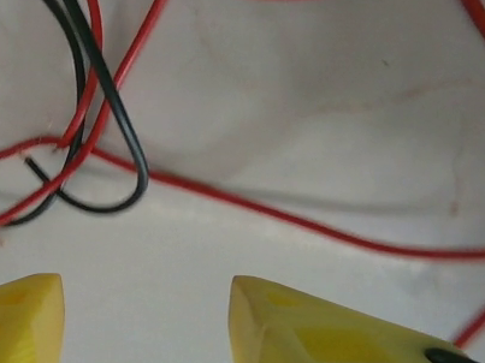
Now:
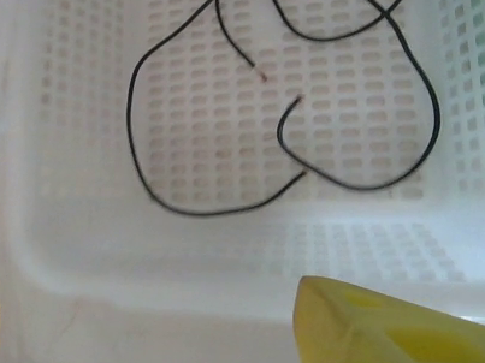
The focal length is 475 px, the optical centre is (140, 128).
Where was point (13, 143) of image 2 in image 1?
out of view
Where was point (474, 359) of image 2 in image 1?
on the gripper
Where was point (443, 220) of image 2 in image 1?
out of view
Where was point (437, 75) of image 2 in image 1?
out of view
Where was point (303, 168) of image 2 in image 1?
out of view
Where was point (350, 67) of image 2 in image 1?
out of view
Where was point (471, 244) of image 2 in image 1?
out of view
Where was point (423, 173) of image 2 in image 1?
out of view
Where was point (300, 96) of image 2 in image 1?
out of view
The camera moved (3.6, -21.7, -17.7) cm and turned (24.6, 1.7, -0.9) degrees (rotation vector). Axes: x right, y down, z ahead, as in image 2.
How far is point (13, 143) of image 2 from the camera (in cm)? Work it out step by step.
Same point in image 1: out of view, so can't triangulate
Estimated depth ≈ 25.9 cm
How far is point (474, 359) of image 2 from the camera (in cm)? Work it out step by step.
Same point in image 1: it moves with the camera, so can't triangulate
Estimated depth ≈ 6.5 cm
